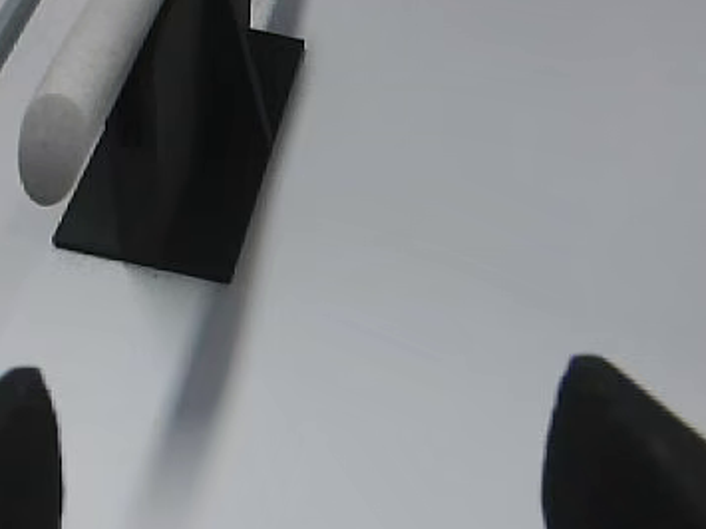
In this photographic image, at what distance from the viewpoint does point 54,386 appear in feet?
1.23

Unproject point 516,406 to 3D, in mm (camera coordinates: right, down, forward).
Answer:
(65, 57, 394)

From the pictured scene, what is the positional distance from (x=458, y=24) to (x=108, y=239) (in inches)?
9.07

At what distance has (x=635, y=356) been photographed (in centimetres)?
41.4

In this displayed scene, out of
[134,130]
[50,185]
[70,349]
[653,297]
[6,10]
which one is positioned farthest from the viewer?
[6,10]

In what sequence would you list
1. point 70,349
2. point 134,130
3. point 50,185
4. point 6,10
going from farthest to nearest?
point 6,10, point 70,349, point 134,130, point 50,185

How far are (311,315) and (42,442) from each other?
0.977 ft

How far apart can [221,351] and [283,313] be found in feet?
0.10

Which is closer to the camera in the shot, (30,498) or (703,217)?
(30,498)

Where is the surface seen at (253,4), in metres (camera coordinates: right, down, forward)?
(-0.053, -0.139, 0.517)

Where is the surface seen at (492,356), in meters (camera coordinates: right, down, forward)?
(0.057, 0.038, 0.406)

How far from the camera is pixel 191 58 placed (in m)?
0.37

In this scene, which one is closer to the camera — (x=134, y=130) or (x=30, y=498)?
(x=30, y=498)

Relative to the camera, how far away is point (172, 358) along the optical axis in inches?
15.26

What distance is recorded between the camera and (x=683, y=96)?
51.2cm

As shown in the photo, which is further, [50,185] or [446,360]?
[446,360]

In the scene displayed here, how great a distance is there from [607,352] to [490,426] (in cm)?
6.5

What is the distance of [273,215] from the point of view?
0.43 meters

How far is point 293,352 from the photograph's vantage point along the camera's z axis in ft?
1.30

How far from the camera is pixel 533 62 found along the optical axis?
1.688 ft

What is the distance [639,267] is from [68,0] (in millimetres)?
315

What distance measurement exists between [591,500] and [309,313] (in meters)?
0.30

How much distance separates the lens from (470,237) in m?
0.44
